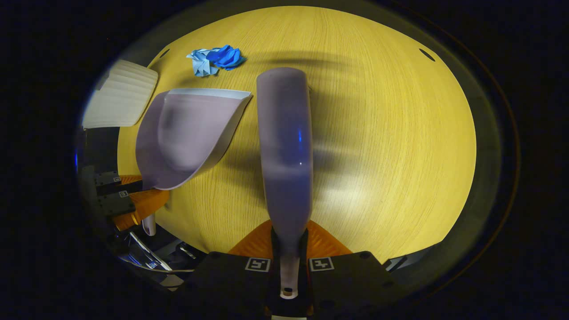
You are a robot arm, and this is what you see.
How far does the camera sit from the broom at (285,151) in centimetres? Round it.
Around 9 centimeters
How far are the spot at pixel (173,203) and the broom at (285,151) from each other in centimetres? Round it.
Around 26 centimeters
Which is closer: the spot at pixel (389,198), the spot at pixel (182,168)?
The spot at pixel (389,198)
